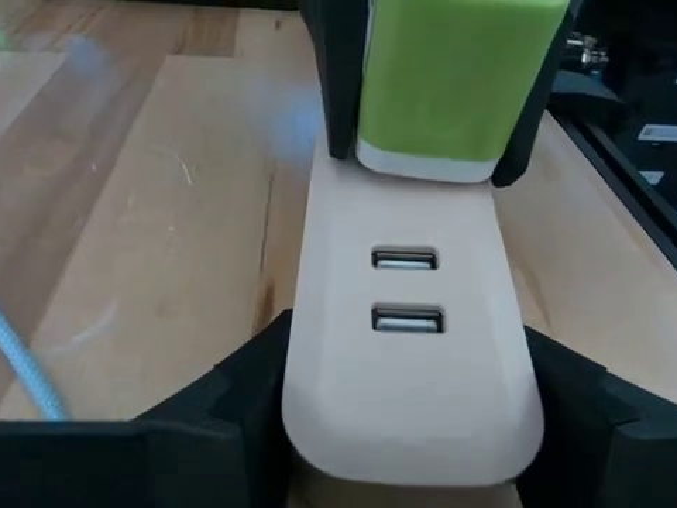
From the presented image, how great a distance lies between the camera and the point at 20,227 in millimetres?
163

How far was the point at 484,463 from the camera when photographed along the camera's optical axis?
0.215ft

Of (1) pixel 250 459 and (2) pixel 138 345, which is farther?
(2) pixel 138 345

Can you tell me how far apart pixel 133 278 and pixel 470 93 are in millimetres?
120

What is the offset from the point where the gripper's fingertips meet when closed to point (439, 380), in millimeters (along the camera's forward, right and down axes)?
(-37, 6, 0)

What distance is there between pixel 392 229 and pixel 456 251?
0.56 inches

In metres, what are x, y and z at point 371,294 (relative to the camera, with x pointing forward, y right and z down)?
(0.084, 0.006, 0.007)

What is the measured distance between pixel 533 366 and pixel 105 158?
191 millimetres

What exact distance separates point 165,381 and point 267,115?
0.155 meters

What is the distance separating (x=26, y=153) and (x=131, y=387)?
0.423ft

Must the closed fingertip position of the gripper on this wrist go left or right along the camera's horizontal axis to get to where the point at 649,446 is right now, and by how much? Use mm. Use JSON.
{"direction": "right", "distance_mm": 23}

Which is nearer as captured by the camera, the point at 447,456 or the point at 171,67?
the point at 447,456

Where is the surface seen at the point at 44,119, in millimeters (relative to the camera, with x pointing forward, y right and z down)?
(213, -138, -63)

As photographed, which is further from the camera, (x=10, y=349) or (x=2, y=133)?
(x=2, y=133)

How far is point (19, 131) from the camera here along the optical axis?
203 mm

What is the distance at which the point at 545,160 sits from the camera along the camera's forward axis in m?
0.233

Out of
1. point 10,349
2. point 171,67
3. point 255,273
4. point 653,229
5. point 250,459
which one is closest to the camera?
point 250,459

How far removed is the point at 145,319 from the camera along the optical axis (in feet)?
0.462

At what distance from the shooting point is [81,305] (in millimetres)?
143

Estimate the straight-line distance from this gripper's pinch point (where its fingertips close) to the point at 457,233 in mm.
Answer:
31

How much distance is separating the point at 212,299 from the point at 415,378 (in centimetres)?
9.3

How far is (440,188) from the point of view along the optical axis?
10.9cm

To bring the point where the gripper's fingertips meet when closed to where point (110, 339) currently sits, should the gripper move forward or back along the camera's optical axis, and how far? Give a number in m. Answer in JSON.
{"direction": "forward", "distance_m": 0.025}

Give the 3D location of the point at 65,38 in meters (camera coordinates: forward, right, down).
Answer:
(0.273, -0.164, -0.129)

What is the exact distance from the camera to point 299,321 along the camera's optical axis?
81mm

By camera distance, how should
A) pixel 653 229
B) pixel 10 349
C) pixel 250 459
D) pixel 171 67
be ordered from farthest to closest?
1. pixel 171 67
2. pixel 653 229
3. pixel 10 349
4. pixel 250 459

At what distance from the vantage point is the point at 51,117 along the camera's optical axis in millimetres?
215
